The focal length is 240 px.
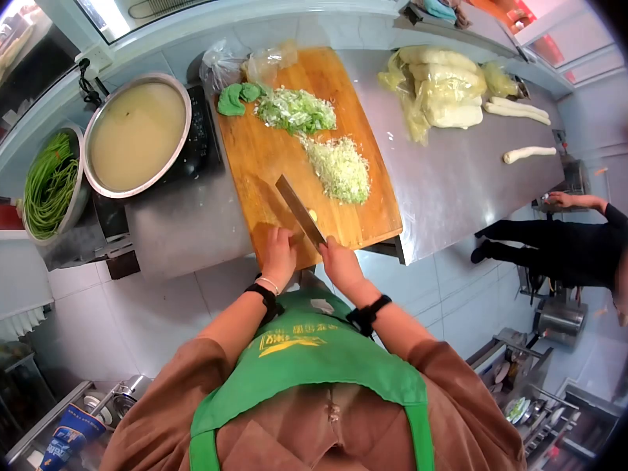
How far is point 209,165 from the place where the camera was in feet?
2.021

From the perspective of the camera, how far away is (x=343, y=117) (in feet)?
2.158

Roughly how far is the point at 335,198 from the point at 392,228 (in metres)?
0.191

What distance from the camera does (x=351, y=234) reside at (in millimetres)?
676

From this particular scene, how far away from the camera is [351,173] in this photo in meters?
0.632

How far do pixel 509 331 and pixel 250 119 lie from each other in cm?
290.7

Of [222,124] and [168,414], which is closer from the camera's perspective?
[168,414]

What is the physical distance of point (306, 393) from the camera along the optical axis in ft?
0.624

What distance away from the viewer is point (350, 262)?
498mm

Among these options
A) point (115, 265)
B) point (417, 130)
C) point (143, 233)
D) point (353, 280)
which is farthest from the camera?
point (115, 265)

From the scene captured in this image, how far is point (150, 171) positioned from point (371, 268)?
1345mm

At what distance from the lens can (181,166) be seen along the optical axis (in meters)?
0.563

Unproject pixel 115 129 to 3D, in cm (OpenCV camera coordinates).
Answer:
(-51.0, -28.0, 42.1)

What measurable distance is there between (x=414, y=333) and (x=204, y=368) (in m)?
0.345

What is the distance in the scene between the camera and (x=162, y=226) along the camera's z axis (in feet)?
1.947

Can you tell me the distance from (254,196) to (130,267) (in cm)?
122.4

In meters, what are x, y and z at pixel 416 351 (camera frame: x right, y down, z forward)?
(0.180, 0.199, 0.356)

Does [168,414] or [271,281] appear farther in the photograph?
[271,281]

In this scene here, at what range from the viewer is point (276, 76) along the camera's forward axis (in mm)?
618

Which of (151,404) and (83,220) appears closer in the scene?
(151,404)

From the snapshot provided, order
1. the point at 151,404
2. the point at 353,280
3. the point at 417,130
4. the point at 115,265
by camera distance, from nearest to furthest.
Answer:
the point at 151,404, the point at 353,280, the point at 417,130, the point at 115,265

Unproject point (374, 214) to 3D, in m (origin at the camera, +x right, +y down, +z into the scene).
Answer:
(0.175, -0.059, 0.684)

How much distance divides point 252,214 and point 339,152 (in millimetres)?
289
